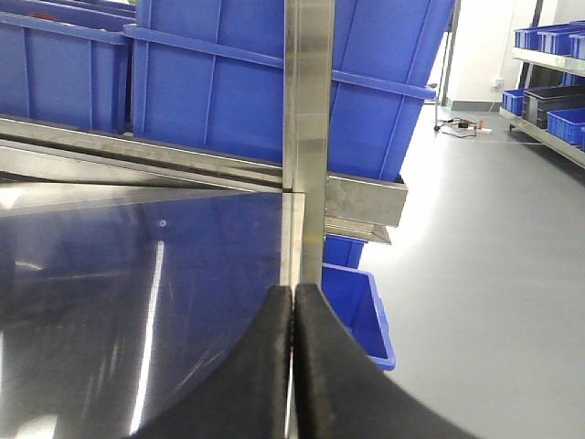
What depth would a depth sensor at the camera report for the tabletop located at (138, 273)? Tell me briefly. Answer "can't see it" if you can't see it.
44.1 centimetres.
the point at (456, 403) further from lens than the point at (77, 271)
yes
